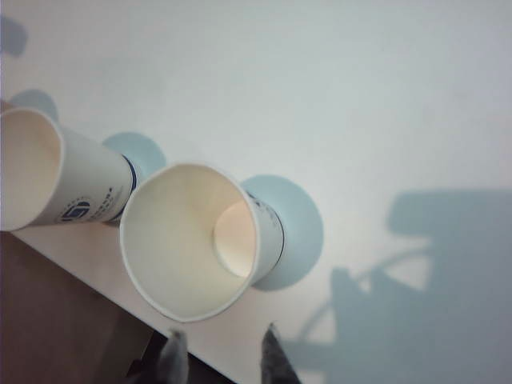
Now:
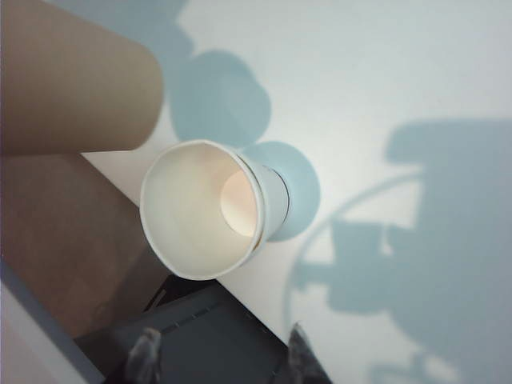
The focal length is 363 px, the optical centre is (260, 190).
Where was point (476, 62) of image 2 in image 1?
[253, 18]
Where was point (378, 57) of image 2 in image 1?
[181, 36]
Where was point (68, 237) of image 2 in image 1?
[28, 350]
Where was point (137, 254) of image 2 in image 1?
[100, 352]
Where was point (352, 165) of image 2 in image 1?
[178, 129]
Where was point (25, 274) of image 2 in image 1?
out of view
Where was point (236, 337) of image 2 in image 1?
out of view
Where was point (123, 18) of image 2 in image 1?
out of view
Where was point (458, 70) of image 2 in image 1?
[241, 29]
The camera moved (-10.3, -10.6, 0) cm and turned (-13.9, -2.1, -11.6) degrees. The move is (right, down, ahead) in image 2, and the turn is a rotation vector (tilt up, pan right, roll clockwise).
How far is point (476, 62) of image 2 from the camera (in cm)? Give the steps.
In image 1: (253, 18)
Lens distortion: small
Corrected for the turn = (253, 18) rotated by (13.9, 2.1, 11.6) degrees = (317, -102)
Parallax in y = -102 − 62 = -164 px
Pixels from centre = -102 − 190 = -292 px
Depth = (focal length × move down − pixels from centre × move ahead) ÷ parallax = (363 × (-10.6) − (-292) × 0) ÷ (-164) = (-3847.8 − 0) ÷ (-164) = -3847.8 ÷ (-164) = 23.5 cm
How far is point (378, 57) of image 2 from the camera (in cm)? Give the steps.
In image 1: (181, 36)
Lens distortion: small
Corrected for the turn = (181, 36) rotated by (13.9, 2.1, 11.6) degrees = (231, -95)
Parallax in y = -95 − 57 = -152 px
Pixels from centre = -95 − 190 = -285 px
Depth = (focal length × move down − pixels from centre × move ahead) ÷ parallax = (363 × (-10.6) − (-285) × 0) ÷ (-152) = (-3847.8 − 0) ÷ (-152) = -3847.8 ÷ (-152) = 25.3 cm
